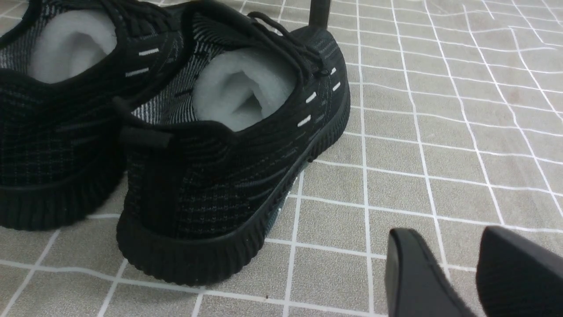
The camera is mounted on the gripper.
### What's the distance from my viewpoint to the spot at (x=170, y=91)?
A. 60 cm
B. 28 cm
B

### What's the depth of the spot at (x=355, y=115) in this frame?
A. 37 cm
B. 19 cm
A

### How far are the spot at (x=273, y=245) and the spot at (x=170, y=302) from each other?
A. 4 cm
B. 7 cm
B

### What's the z-distance of the spot at (x=485, y=23) from the camera?
A. 25 cm
B. 111 cm
C. 53 cm
D. 235 cm
C

### How far does the camera sit from the spot at (x=273, y=245)?
A. 68 cm
B. 111 cm
C. 42 cm
D. 26 cm
D

### which one is more distant the spot at (x=254, y=95) or the spot at (x=170, y=302)
A. the spot at (x=170, y=302)
B. the spot at (x=254, y=95)
B

